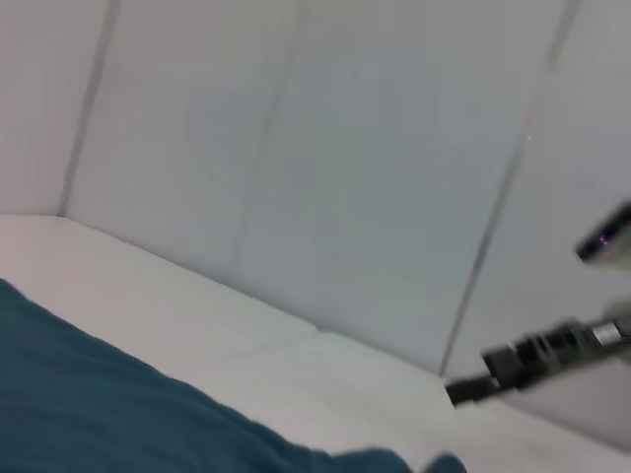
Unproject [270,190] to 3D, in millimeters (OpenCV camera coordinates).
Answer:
(-61, -80, 962)

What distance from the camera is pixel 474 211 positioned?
0.817 metres

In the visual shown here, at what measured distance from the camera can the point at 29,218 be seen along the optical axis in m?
1.065

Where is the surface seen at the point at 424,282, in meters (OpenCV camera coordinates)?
(0.163, 0.059, 0.849)

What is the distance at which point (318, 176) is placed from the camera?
0.924m

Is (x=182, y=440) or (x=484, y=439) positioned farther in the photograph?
(x=484, y=439)

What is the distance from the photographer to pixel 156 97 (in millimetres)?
1065

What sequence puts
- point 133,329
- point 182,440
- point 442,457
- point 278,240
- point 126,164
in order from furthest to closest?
point 126,164, point 278,240, point 133,329, point 442,457, point 182,440

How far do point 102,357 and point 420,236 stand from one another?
46.2 centimetres

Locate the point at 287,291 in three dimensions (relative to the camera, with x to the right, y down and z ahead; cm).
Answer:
(-3.4, 8.0, 94.9)

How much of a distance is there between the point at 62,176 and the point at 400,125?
0.653 meters

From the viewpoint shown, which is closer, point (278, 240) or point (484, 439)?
point (484, 439)

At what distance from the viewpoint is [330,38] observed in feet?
3.002

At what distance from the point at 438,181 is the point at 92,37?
2.255 ft

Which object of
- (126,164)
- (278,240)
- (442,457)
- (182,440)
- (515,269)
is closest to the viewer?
(182,440)

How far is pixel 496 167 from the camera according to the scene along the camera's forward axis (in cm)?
80.3

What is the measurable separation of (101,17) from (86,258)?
0.468 m

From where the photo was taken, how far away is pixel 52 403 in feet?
1.572

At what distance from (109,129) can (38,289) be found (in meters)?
0.460

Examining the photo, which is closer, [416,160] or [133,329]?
[133,329]

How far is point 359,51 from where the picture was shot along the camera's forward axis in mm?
894

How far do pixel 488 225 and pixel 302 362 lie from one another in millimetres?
310

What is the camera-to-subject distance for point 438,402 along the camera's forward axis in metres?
0.728
